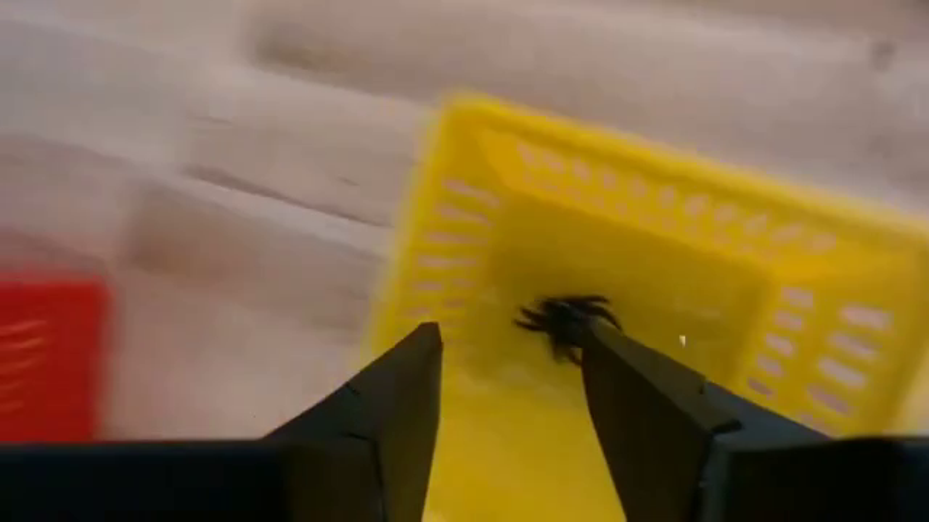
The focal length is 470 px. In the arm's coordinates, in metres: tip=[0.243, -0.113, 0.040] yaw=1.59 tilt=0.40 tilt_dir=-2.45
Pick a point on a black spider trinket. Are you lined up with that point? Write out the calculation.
Black spider trinket: pixel (563, 318)
Where the gripper would land: (544, 307)
Gap right in the image ≈ 0.007 m
Gap up in the image ≈ -0.003 m
Image right, in the arm's axes = (cos(yaw), sin(yaw)) = (cos(1.59), sin(1.59)) = (-0.019, 1.000)
Image up, in the arm's axes = (-sin(yaw), cos(yaw)) = (-1.000, -0.019)
Move = gap right * image right + gap up * image up = 0.007 * (-0.019, 1.000) + (-0.003) * (-1.000, -0.019) = (0.003, 0.007) m
Target = tip + move = (0.243, -0.113) + (0.003, 0.007) = (0.246, -0.106) m
Length of the move = sqrt(0.003^2 + 0.007^2) = 0.008 m
Lined up (within 0.02 m)? 0.008 < 0.02, so yes
